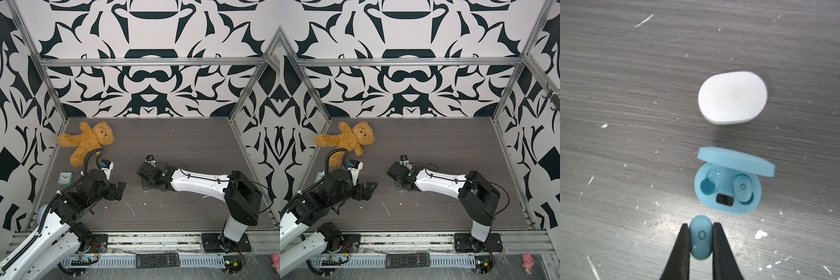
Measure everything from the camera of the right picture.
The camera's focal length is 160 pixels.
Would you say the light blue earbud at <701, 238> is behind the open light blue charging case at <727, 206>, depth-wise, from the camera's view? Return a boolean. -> false
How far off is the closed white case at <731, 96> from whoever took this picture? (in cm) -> ~13.4 centimetres
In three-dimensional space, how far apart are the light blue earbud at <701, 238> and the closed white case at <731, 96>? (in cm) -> ~10.1 centimetres
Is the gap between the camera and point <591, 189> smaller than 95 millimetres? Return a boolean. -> false
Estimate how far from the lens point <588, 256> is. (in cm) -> ~16.8 centimetres
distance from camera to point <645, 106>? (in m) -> ~0.169 metres
